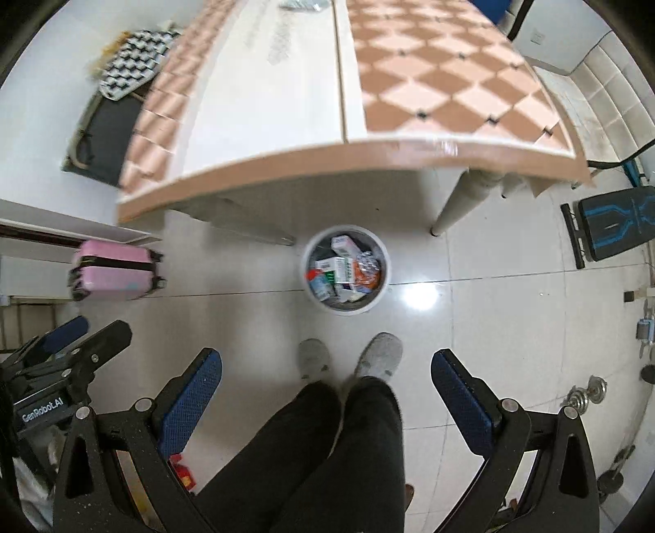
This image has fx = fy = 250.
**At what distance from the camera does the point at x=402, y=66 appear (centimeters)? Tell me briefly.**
The z-distance from the camera to the point at x=402, y=66 is 21.4 cm.

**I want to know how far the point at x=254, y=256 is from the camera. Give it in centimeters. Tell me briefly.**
From the lens, the point at x=254, y=256 is about 102.8 cm away.

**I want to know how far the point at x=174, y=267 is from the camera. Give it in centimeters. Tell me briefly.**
The point at x=174, y=267 appears at a camera distance of 113.1 cm.

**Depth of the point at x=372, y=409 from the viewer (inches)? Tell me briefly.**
The point at x=372, y=409 lies at roughly 21.0 in from the camera.

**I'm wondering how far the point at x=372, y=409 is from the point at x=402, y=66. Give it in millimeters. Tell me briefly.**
The estimated distance from the point at x=372, y=409 to the point at x=402, y=66 is 648 mm.

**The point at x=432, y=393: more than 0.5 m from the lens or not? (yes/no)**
yes

